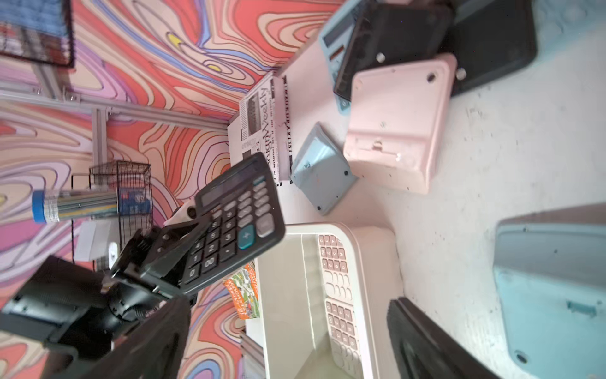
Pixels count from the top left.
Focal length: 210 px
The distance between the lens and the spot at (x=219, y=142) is 83.3 centimeters.
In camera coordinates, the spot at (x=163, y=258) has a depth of 23.5 centimeters.
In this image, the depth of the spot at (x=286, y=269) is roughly 40.1 centimeters.
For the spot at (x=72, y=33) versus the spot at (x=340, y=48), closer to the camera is the spot at (x=72, y=33).
